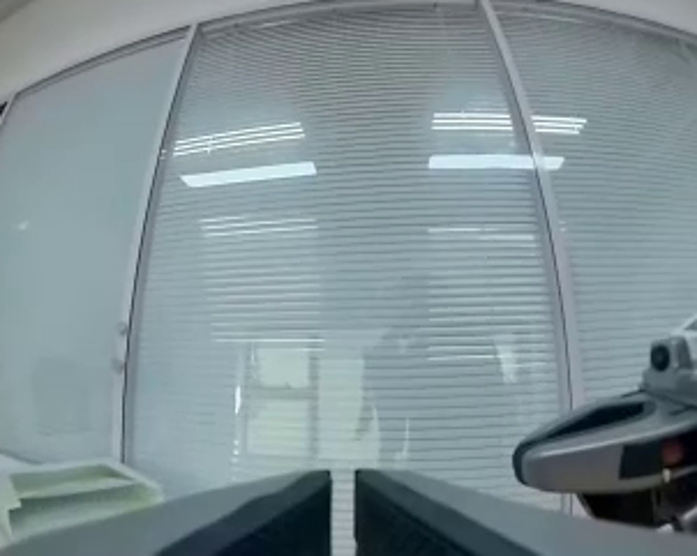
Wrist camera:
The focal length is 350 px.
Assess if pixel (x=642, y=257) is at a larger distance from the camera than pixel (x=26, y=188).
No.
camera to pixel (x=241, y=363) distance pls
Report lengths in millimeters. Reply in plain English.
The z-distance from the camera to pixel (x=241, y=363) is 761 millimetres.
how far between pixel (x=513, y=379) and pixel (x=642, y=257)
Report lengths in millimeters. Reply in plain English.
The direct distance between pixel (x=513, y=379) and pixel (x=642, y=257) works out to 472 millimetres.
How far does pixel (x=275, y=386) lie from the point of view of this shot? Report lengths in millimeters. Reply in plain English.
The camera is separated from pixel (x=275, y=386) by 736 millimetres.
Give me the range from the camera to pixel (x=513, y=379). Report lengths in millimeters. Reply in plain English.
The camera is separated from pixel (x=513, y=379) by 688 millimetres.
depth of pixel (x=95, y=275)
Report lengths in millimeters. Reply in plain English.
From the lens, pixel (x=95, y=275) is about 872 millimetres away.
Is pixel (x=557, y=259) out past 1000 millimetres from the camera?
No.
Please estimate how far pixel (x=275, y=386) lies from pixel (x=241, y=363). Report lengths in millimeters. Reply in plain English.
The distance of pixel (x=275, y=386) from pixel (x=241, y=363) is about 99 millimetres.
